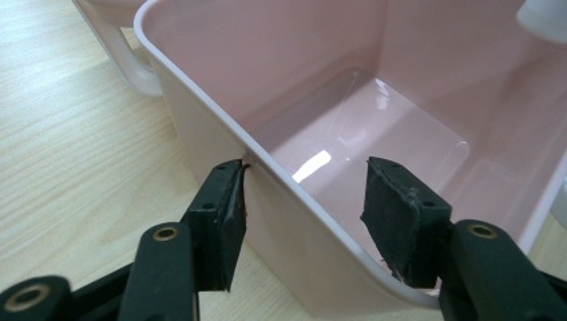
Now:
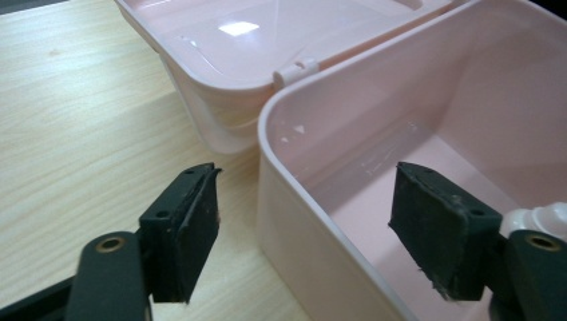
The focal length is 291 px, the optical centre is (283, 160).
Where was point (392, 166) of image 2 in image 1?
[335, 107]
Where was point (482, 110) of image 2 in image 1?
[409, 43]
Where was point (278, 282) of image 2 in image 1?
hidden
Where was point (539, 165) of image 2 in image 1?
[464, 87]
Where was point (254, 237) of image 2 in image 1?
[196, 177]
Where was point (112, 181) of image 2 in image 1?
[53, 139]
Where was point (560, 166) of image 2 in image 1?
[480, 84]
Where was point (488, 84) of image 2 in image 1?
[410, 16]
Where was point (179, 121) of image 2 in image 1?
[121, 82]
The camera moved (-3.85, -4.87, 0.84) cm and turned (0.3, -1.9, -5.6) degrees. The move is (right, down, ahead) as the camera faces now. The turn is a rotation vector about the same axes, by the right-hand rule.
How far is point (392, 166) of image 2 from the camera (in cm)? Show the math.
Match in image 1: (335, 107)
Lens distortion: small
Corrected for the turn = (335, 107) rotated by (-0.3, 1.9, 5.6) degrees = (350, 114)
Disparity in y = 114 - 166 = -52 px
Pixels from centre = 114 - 160 = -46 px
Depth = (focal length * move down - pixels from centre * move ahead) / disparity = (291 * (-4.87) - (-46) * 0.84) / (-52) = (-1417.17 - (-38.64)) / (-52) = -1378.53 / (-52) = 26.5 cm
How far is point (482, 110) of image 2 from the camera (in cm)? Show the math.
Match in image 1: (409, 43)
Lens distortion: small
Corrected for the turn = (409, 43) rotated by (-0.3, 1.9, 5.6) degrees = (431, 56)
Disparity in y = 56 - 110 = -54 px
Pixels from centre = 56 - 160 = -104 px
Depth = (focal length * move down - pixels from centre * move ahead) / disparity = (291 * (-4.87) - (-104) * 0.84) / (-54) = (-1417.17 - (-87.36)) / (-54) = -1329.81 / (-54) = 24.6 cm
